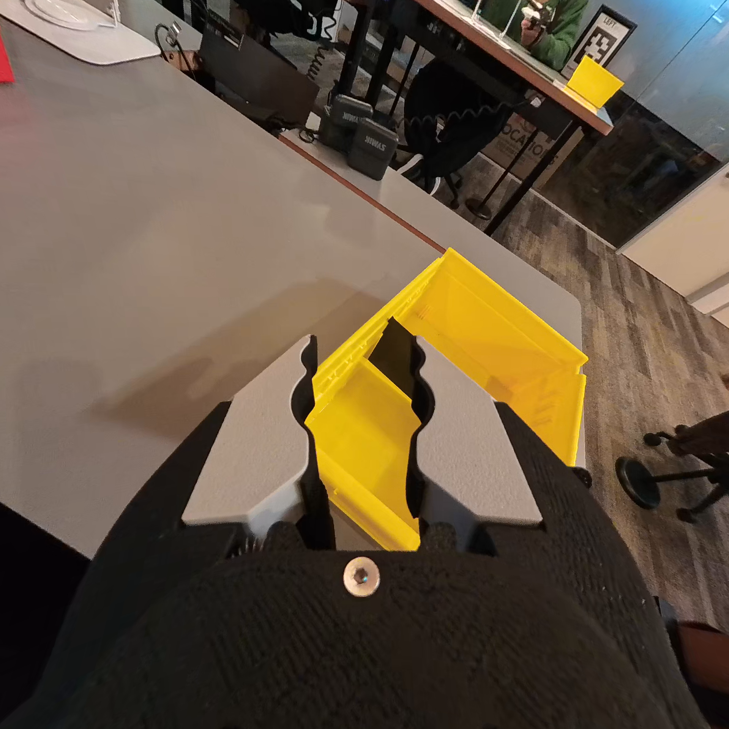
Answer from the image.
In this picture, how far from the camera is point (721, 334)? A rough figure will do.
320 cm

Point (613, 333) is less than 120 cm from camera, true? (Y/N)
N

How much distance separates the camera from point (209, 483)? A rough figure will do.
7 cm

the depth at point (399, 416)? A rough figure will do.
34 cm

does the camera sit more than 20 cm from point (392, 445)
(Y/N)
Y

